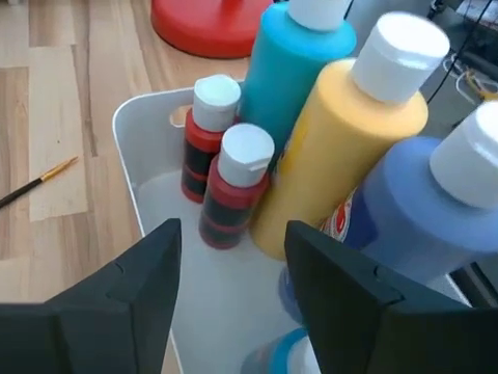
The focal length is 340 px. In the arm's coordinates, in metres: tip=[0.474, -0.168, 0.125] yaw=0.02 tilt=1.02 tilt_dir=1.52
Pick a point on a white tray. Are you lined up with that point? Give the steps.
White tray: pixel (229, 316)
Spot straight below the gripper: (202, 343)
Error right in the image ≈ 0.017 m
Error up in the image ≈ 0.017 m
Image right, in the arm's axes = (cos(yaw), sin(yaw)) = (cos(0.02), sin(0.02)) = (1.000, 0.020)
Image up, in the arm's axes = (-sin(yaw), cos(yaw)) = (-0.020, 1.000)
Move = error right × image right + error up × image up = 0.017 × (1.000, 0.020) + 0.017 × (-0.020, 1.000) = (0.017, 0.017) m
Goal = tip + move = (0.474, -0.168) + (0.017, 0.017) = (0.491, -0.151) m
Distance to move = √(0.017² + 0.017²) = 0.024 m
Lined up (within 0.02 m)? 0.024 ≥ 0.02, so no
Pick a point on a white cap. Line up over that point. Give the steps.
White cap: pixel (486, 160)
Spot straight below the gripper: (202, 343)
Error right in the image ≈ 0.063 m
Error up in the image ≈ 0.011 m
Image right, in the arm's axes = (cos(yaw), sin(yaw)) = (cos(0.02), sin(0.02)) = (1.000, 0.020)
Image up, in the arm's axes = (-sin(yaw), cos(yaw)) = (-0.020, 1.000)
Move = error right × image right + error up × image up = 0.063 × (1.000, 0.020) + 0.011 × (-0.020, 1.000) = (0.063, 0.012) m
Goal = tip + move = (0.474, -0.168) + (0.063, 0.012) = (0.537, -0.156) m
Distance to move = √(0.063² + 0.012²) = 0.064 m
Lined up already (within 0.02 m)? 0.064 ≥ 0.02, so no
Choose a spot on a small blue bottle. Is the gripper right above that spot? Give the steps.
Small blue bottle: pixel (306, 36)
Spot straight below the gripper: (202, 343)
Error right in the image ≈ 0.033 m
Error up in the image ≈ 0.099 m
Image right, in the arm's axes = (cos(yaw), sin(yaw)) = (cos(0.02), sin(0.02)) = (1.000, 0.020)
Image up, in the arm's axes = (-sin(yaw), cos(yaw)) = (-0.020, 1.000)
Move = error right × image right + error up × image up = 0.033 × (1.000, 0.020) + 0.099 × (-0.020, 1.000) = (0.031, 0.100) m
Goal = tip + move = (0.474, -0.168) + (0.031, 0.100) = (0.505, -0.068) m
Distance to move = √(0.031² + 0.100²) = 0.105 m
Lined up (within 0.02 m)? 0.105 ≥ 0.02, so no
